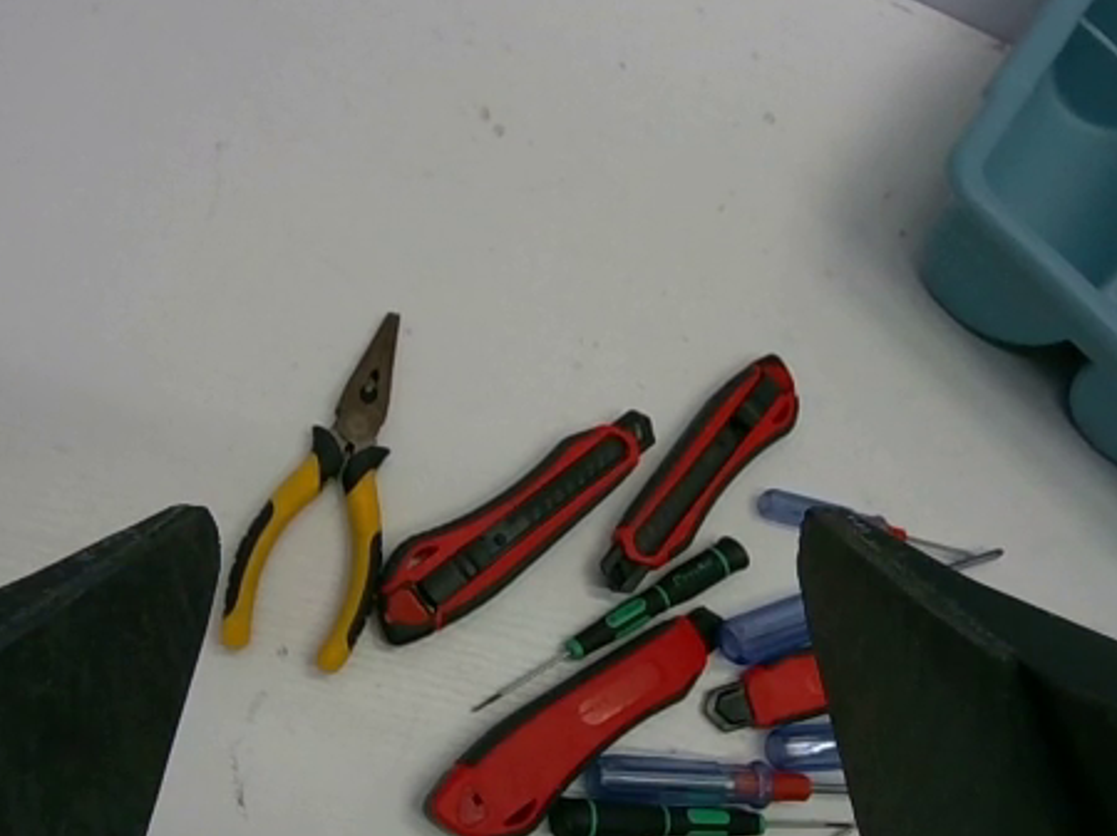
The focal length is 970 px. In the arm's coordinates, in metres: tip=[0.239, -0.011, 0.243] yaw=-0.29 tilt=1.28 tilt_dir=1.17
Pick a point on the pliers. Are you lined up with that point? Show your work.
Pliers: at (346, 450)
Spot straight below the gripper: (302, 691)
Gap right in the picture ≈ 0.009 m
Gap up in the picture ≈ 0.099 m
Picture right, in the arm's axes = (cos(yaw), sin(yaw)) = (cos(-0.29), sin(-0.29)) = (0.958, -0.286)
Picture up, in the arm's axes = (-sin(yaw), cos(yaw)) = (0.286, 0.958)
Move = gap right * picture right + gap up * picture up = 0.009 * (0.958, -0.286) + 0.099 * (0.286, 0.958) = (0.037, 0.092) m
Target = tip + move = (0.239, -0.011) + (0.037, 0.092) = (0.276, 0.081) m
Length of the move = sqrt(0.037^2 + 0.092^2) = 0.099 m
Lined up (within 0.02 m)? 0.099 >= 0.02, so no
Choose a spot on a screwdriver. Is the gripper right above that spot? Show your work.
Screwdriver: at (572, 817)
Spot straight below the gripper: (302, 691)
Gap right in the picture ≈ 0.107 m
Gap up in the picture ≈ -0.046 m
Picture right, in the arm's axes = (cos(yaw), sin(yaw)) = (cos(-0.29), sin(-0.29)) = (0.958, -0.286)
Picture up, in the arm's axes = (-sin(yaw), cos(yaw)) = (0.286, 0.958)
Move = gap right * picture right + gap up * picture up = 0.107 * (0.958, -0.286) + (-0.046) * (0.286, 0.958) = (0.089, -0.075) m
Target = tip + move = (0.239, -0.011) + (0.089, -0.075) = (0.328, -0.086) m
Length of the move = sqrt(0.089^2 + (-0.075)^2) = 0.116 m
Lined up (within 0.02 m)? 0.116 >= 0.02, so no
